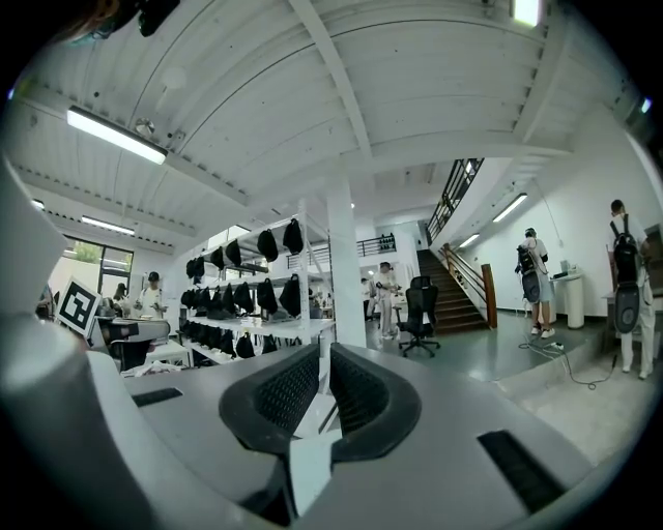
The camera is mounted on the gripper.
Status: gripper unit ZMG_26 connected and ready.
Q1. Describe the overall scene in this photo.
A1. A wide-angle view shows a bright indoor workspace with white walls and a white ceiling, where several people are standing or working. Dark items hang in rows on a rack near the middle, and a staircase and a black office chair are further right. A dark gripper and a grey surface fill the foreground.

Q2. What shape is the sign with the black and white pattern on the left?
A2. It is a square, tilted so that it looks like a diamond.

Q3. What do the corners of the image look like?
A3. Dark, with a rounded vignette.

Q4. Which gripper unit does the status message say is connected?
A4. ZMG_26

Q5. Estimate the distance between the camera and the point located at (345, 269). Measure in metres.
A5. Looks like 1.43 m.

